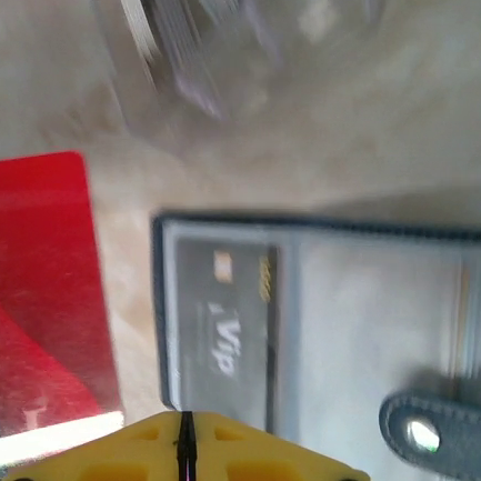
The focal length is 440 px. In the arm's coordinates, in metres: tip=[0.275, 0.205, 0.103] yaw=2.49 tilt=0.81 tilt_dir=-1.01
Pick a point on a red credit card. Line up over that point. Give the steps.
Red credit card: at (8, 297)
Going straight down, the gripper lands at: (350, 337)
Offset right in the picture ≈ -0.045 m
Offset up in the picture ≈ 0.025 m
Picture right, in the arm's axes = (cos(yaw), sin(yaw)) = (cos(2.49), sin(2.49)) = (-0.795, 0.606)
Picture up, in the arm's axes = (-sin(yaw), cos(yaw)) = (-0.606, -0.795)
Move = offset right × picture right + offset up × picture up = -0.045 × (-0.795, 0.606) + 0.025 × (-0.606, -0.795) = (0.021, -0.047) m
New position = tip + move = (0.275, 0.205) + (0.021, -0.047) = (0.296, 0.158) m
Distance to move = √(0.021² + (-0.047)²) = 0.051 m
Lined up before moving (within 0.02 m)? 0.051 ≥ 0.02, so no
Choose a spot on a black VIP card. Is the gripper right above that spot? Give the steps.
Black VIP card: at (228, 330)
Going straight down, the gripper lands at: (350, 337)
Offset right in the picture ≈ -0.051 m
Offset up in the picture ≈ -0.009 m
Picture right, in the arm's axes = (cos(yaw), sin(yaw)) = (cos(2.49), sin(2.49)) = (-0.795, 0.606)
Picture up, in the arm's axes = (-sin(yaw), cos(yaw)) = (-0.606, -0.795)
Move = offset right × picture right + offset up × picture up = -0.051 × (-0.795, 0.606) + (-0.009) × (-0.606, -0.795) = (0.046, -0.024) m
New position = tip + move = (0.275, 0.205) + (0.046, -0.024) = (0.321, 0.181) m
Distance to move = √(0.046² + (-0.024)²) = 0.052 m
Lined up (within 0.02 m)? 0.052 ≥ 0.02, so no
